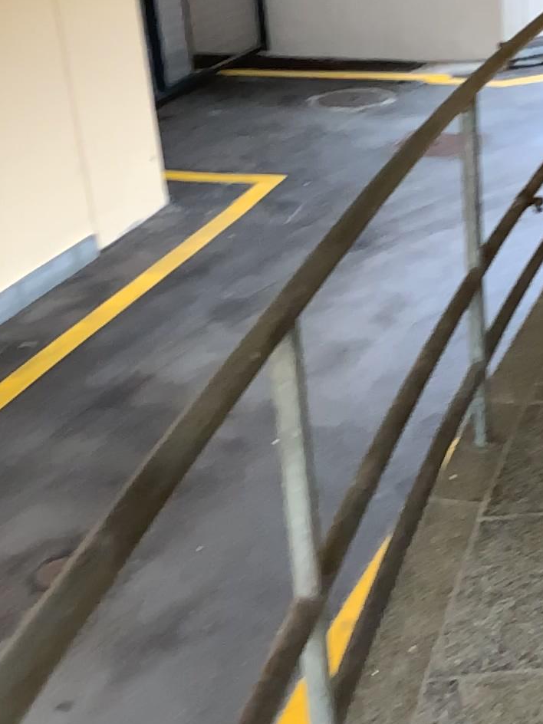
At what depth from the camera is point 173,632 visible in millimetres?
4013

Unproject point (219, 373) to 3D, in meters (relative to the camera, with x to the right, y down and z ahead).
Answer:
(-0.06, 0.01, 1.37)

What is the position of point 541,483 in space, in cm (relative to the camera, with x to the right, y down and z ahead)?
(64, 29, 290)

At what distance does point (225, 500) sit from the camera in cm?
480

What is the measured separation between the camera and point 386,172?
2.07m

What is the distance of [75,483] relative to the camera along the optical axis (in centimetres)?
488

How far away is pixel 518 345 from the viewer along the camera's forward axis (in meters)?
3.61

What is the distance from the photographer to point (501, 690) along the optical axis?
2255 millimetres

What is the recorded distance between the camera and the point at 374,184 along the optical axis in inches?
79.4

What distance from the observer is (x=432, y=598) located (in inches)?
100

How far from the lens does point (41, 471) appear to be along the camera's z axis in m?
5.01

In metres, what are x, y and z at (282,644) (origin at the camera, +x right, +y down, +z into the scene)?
(0.02, 0.40, 1.76)
